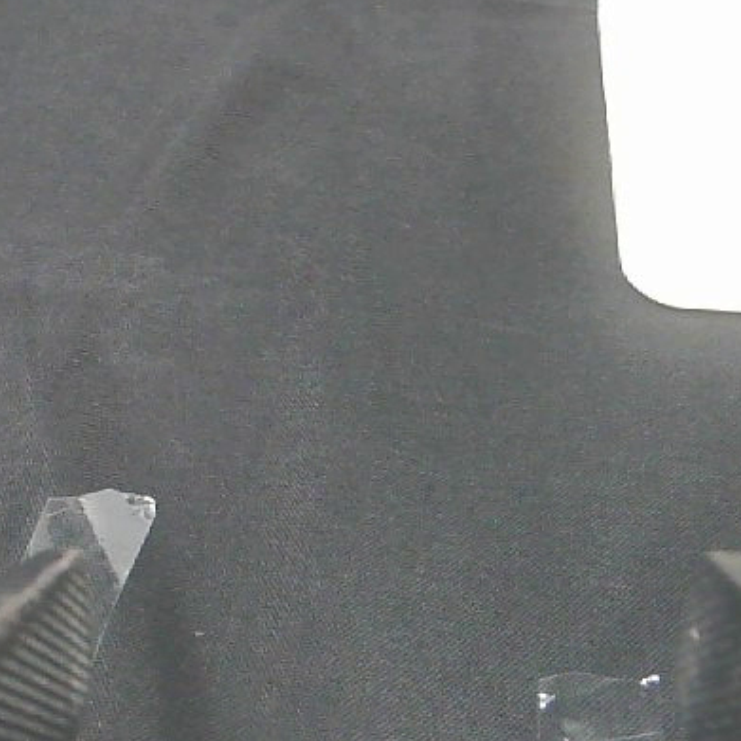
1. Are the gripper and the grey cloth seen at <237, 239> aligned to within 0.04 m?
No.
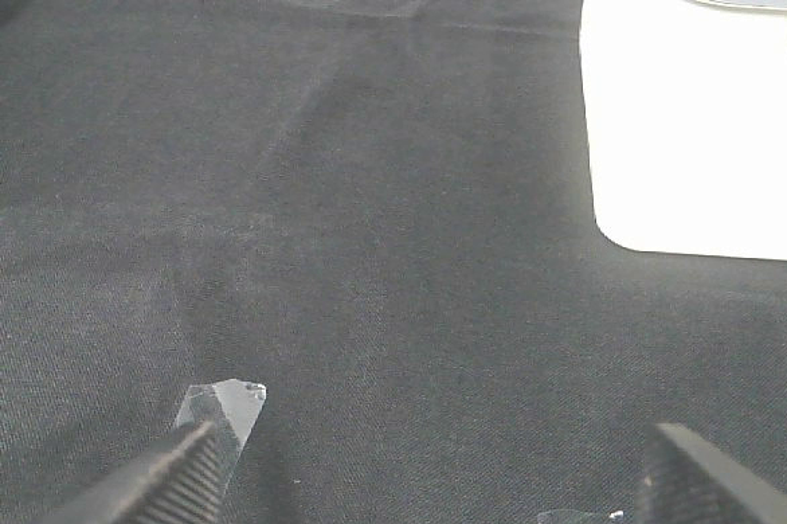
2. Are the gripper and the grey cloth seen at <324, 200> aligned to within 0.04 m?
No.
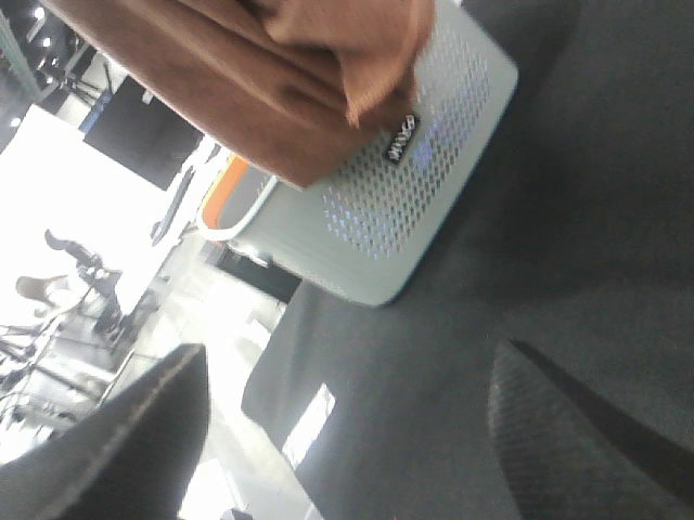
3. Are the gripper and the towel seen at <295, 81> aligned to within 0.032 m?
No.
